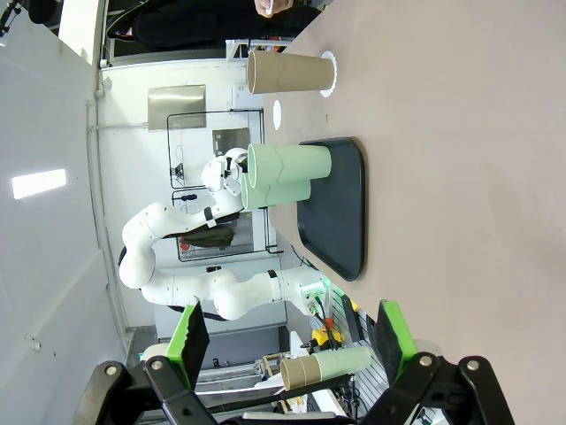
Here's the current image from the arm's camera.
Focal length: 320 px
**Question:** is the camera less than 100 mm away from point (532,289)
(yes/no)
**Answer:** No.

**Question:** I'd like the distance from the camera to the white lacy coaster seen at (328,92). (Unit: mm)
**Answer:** ~604 mm.

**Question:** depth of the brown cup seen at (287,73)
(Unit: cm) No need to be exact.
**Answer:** ~54 cm.

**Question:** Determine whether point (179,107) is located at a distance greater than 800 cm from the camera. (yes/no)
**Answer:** No.

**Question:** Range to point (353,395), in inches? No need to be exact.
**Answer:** ~34 in.

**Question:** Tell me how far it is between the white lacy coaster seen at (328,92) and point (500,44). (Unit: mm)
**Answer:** ~411 mm.

